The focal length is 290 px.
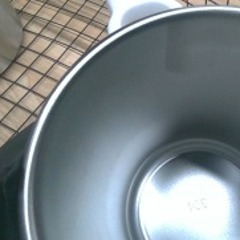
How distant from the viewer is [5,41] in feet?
0.648

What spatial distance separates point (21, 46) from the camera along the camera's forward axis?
215mm

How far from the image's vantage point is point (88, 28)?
213 millimetres

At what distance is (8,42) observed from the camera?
7.88 inches

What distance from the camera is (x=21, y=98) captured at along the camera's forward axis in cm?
19.9

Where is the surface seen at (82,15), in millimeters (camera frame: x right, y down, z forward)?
(-26, -77, 218)

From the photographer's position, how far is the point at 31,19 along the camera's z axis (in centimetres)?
22.4

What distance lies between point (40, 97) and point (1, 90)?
2.6 cm

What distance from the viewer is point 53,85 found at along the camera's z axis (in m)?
0.199

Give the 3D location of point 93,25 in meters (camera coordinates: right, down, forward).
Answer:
(-0.018, -0.068, 0.213)

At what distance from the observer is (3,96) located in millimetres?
203

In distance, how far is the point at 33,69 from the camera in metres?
0.206

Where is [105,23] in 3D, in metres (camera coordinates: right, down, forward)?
(-0.010, -0.070, 0.212)

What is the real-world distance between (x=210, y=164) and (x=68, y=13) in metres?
0.160
